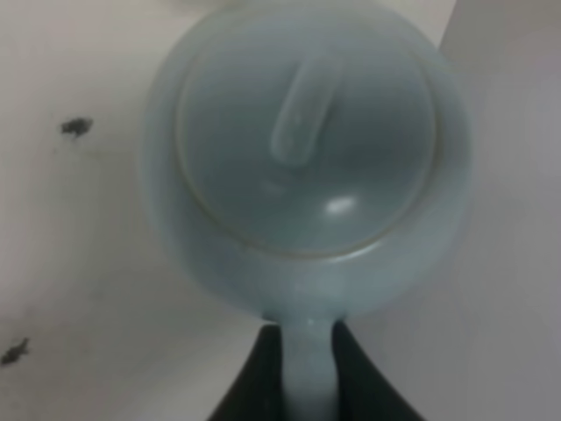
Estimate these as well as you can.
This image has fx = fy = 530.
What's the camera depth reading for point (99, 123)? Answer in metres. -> 0.181
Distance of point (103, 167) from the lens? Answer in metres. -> 0.189
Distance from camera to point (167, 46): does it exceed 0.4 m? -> no
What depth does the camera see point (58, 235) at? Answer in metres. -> 0.189
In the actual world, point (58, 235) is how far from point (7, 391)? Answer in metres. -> 0.069
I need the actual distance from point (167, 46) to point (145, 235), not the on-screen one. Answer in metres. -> 0.073
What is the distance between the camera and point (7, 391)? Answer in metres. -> 0.207
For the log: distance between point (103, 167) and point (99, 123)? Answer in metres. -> 0.016
